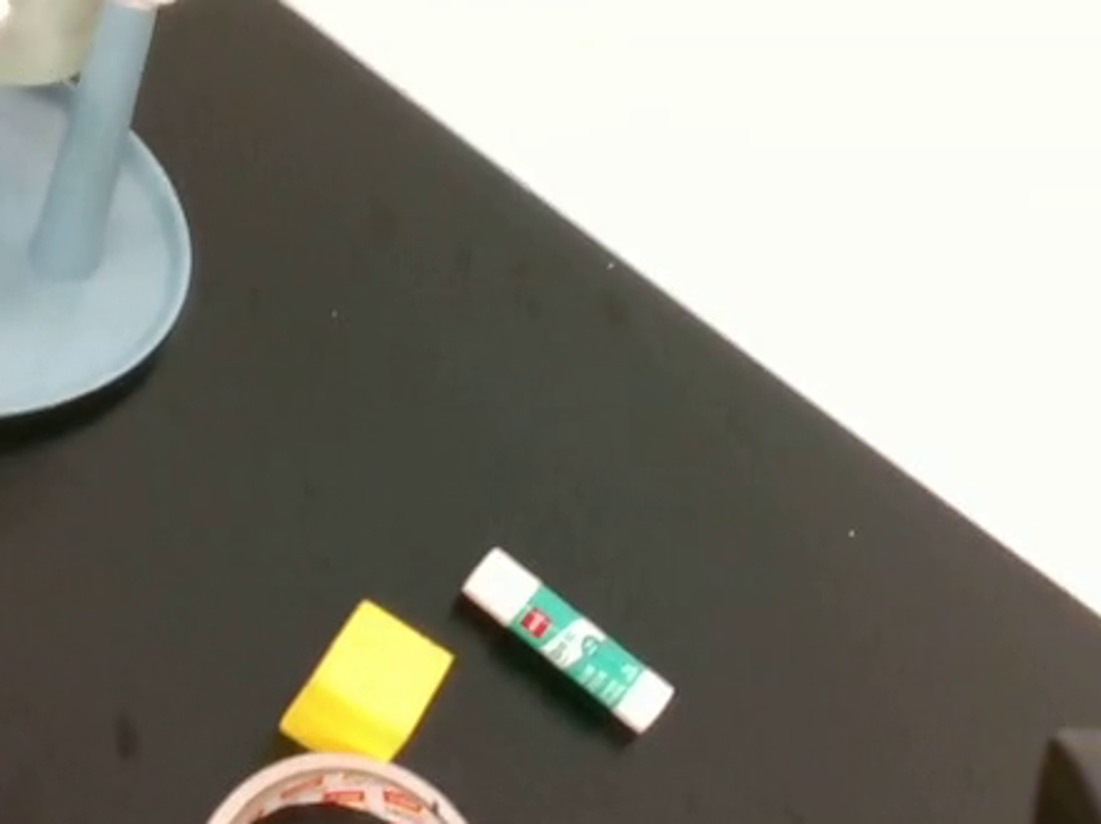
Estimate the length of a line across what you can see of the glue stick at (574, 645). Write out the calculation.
Actual size ≈ 8.4 cm
Edge pixels: (477, 567), (660, 713)
Size in pixels = sqrt((660 - 477)^2 + (713 - 567)^2) = 234 px
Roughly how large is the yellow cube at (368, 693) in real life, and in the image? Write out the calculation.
Actual size ≈ 4.5 cm
Edge pixels: (331, 749), (411, 629)
Size in pixels = sqrt((411 - 331)^2 + (749 - 629)^2) = 144 px
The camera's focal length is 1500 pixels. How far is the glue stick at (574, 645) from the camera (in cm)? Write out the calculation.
Distance = focal length * actual size / size in pixels = 1500 * 8.4 / 234 = 53.8 cm
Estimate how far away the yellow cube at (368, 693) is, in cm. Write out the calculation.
Distance = focal length * actual size / size in pixels = 1500 * 4.5 / 144 = 46.9 cm
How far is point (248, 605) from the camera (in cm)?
51.2
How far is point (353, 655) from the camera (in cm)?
47.2
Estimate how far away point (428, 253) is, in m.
0.66
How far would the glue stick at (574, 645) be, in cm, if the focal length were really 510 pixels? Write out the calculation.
Distance = focal length * actual size / size in pixels = 510 * 8.4 / 234 = 18.3 cm
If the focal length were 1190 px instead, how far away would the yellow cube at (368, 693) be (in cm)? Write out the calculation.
Distance = focal length * actual size / size in pixels = 1190 * 4.5 / 144 = 37.2 cm
